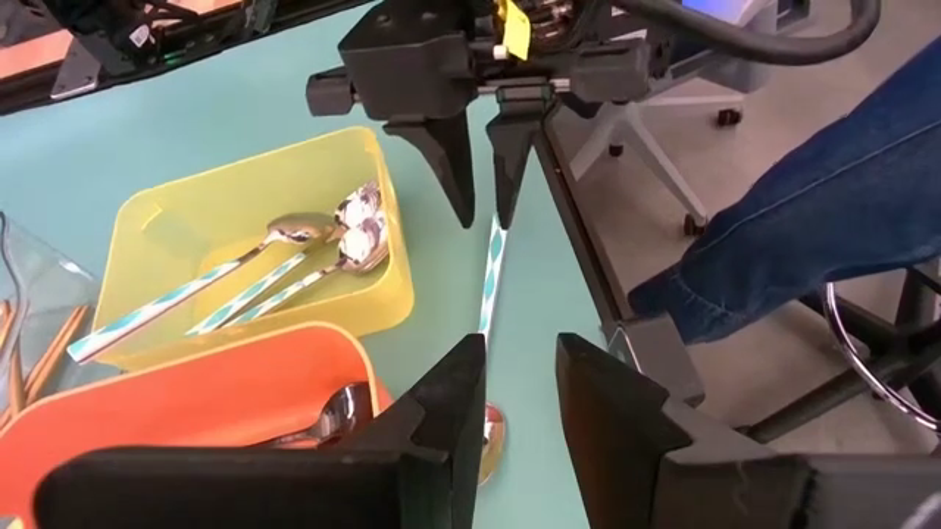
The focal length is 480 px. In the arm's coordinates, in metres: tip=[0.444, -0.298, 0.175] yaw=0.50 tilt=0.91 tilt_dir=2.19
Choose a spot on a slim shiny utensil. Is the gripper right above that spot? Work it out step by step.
Slim shiny utensil: pixel (296, 228)
Spot straight below the gripper: (544, 471)
Gap right in the picture ~ -0.162 m
Gap up in the picture ~ 0.159 m
Picture right, in the arm's axes = (cos(yaw), sin(yaw)) = (cos(0.50), sin(0.50)) = (0.878, 0.479)
Picture up, in the arm's axes = (-sin(yaw), cos(yaw)) = (-0.479, 0.878)
Move = gap right * picture right + gap up * picture up = -0.162 * (0.878, 0.479) + 0.159 * (-0.479, 0.878) = (-0.218, 0.062) m
Target = tip + move = (0.444, -0.298) + (-0.218, 0.062) = (0.226, -0.236) m
Distance to move = sqrt((-0.218)**2 + 0.062**2) = 0.227 m
Lined up (within 0.02 m)? 0.227 >= 0.02, so no
